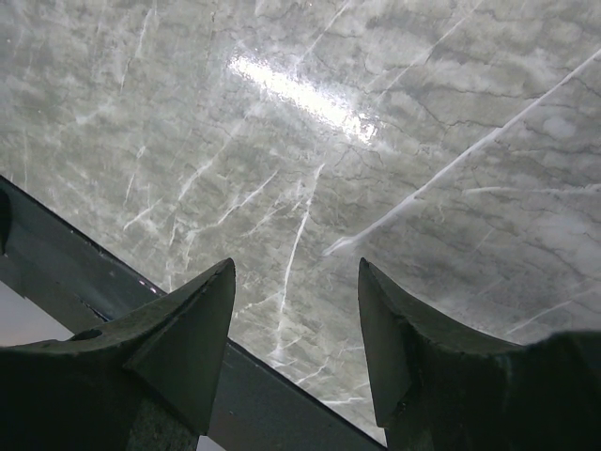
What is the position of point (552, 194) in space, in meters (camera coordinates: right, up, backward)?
(0.094, 0.011, -0.140)

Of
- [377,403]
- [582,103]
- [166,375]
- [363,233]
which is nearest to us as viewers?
[166,375]

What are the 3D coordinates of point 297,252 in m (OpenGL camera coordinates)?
(-0.006, -0.016, -0.203)

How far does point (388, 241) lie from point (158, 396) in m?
0.126

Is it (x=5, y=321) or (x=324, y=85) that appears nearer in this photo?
(x=324, y=85)

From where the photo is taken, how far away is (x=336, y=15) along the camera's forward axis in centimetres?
14.8

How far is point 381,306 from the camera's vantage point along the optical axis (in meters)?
0.098

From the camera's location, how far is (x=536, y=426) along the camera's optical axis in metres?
0.038

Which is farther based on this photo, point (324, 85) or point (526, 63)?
point (324, 85)

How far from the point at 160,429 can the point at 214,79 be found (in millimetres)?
157

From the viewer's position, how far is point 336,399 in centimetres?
23.5

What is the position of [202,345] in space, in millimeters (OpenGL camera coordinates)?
(-30, -35, -105)

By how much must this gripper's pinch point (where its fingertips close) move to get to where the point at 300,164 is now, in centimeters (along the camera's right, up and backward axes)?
(0.2, 4.7, -3.2)

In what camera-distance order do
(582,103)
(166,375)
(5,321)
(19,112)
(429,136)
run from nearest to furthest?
1. (166,375)
2. (582,103)
3. (429,136)
4. (19,112)
5. (5,321)

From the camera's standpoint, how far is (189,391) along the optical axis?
9.4cm

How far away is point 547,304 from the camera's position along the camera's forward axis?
157 mm

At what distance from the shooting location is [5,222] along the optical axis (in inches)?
12.49

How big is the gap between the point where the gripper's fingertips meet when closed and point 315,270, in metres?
0.054

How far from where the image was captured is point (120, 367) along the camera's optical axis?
0.061m

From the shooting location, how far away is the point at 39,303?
1.151ft

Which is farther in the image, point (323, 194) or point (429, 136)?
point (323, 194)

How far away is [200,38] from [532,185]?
0.162 m

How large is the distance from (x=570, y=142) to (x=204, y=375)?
147 mm

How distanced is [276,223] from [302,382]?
0.374 feet

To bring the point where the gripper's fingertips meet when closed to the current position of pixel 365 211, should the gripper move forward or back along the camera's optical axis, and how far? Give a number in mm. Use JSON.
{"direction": "forward", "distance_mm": 27}

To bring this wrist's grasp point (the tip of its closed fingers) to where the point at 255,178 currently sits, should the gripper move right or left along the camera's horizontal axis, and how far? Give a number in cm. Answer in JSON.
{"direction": "left", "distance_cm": 2.2}

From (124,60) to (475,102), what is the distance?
183 mm
